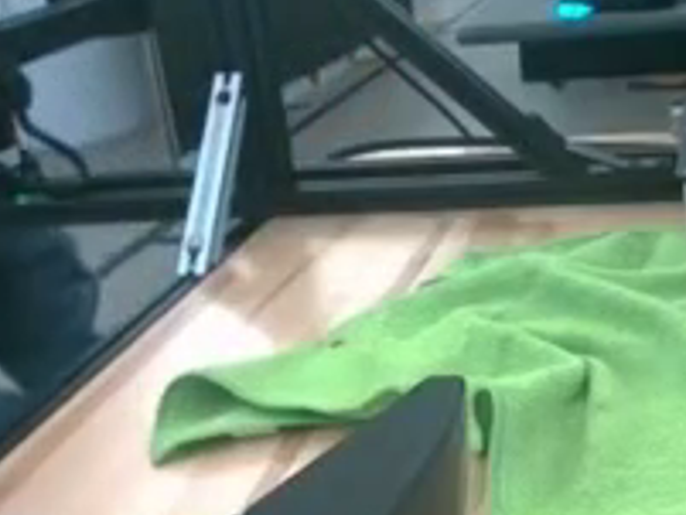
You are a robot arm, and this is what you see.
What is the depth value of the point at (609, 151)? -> 32.7in
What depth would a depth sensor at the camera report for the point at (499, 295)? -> 23.8in
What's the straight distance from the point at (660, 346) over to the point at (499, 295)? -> 4.5in
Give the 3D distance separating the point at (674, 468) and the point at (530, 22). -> 35.9in
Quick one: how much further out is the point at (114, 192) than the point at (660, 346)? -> 14.8in
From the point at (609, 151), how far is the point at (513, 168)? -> 2.9in
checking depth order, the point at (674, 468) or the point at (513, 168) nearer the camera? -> the point at (674, 468)
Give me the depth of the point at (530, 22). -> 49.6in
